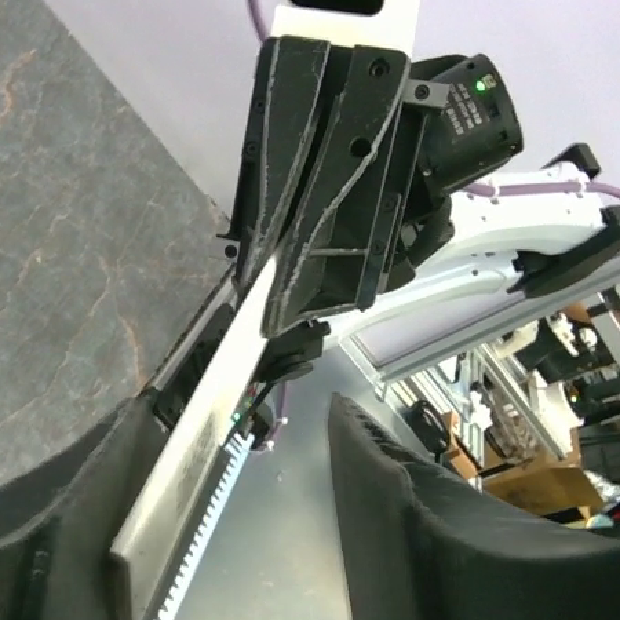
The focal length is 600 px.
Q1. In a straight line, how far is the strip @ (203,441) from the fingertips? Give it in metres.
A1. 0.015

